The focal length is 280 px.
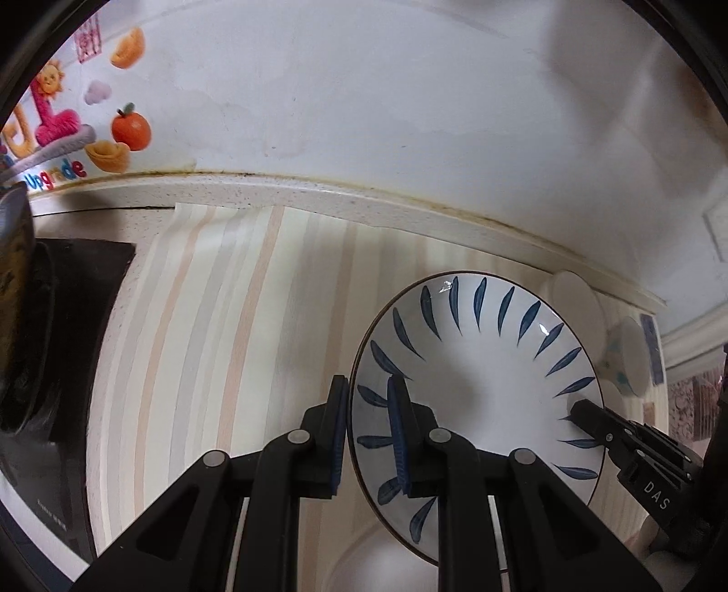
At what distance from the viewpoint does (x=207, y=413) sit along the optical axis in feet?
0.65

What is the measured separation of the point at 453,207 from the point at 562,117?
6.88 inches

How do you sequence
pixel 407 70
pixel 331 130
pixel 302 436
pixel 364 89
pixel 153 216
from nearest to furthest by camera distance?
pixel 302 436 → pixel 407 70 → pixel 364 89 → pixel 331 130 → pixel 153 216

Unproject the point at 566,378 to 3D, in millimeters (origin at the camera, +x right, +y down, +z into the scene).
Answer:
(148, 51, 163)

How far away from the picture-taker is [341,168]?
0.27 meters

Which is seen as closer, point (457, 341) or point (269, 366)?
point (457, 341)

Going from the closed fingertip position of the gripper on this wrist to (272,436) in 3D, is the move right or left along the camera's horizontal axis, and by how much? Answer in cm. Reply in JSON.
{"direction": "left", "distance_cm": 7.6}

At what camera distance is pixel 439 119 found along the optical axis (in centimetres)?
20.3

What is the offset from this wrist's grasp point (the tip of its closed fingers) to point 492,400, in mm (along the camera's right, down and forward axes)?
(88, 28, 42)

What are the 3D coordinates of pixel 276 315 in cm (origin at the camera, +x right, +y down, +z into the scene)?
(-8.0, 0.5, 24.1)

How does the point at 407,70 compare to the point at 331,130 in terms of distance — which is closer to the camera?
the point at 407,70

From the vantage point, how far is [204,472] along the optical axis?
0.06 m

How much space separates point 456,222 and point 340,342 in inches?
7.52

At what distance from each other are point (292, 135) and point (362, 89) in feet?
0.28

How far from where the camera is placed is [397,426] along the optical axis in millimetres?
88

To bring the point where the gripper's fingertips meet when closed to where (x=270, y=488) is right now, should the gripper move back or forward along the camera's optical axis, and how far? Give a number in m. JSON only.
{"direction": "back", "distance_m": 0.075}

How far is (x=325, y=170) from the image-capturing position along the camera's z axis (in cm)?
27.0

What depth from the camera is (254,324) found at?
234 millimetres

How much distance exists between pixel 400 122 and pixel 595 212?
0.28m

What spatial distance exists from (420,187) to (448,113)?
3.88 inches

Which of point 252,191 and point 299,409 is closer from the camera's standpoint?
point 299,409

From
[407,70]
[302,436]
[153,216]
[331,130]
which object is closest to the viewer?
[302,436]

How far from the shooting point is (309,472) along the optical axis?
0.07 metres

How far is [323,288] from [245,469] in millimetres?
205

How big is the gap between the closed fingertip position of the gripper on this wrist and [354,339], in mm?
117

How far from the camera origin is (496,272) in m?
0.31

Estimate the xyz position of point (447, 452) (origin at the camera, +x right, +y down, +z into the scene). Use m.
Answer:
(0.023, 0.040, 0.069)
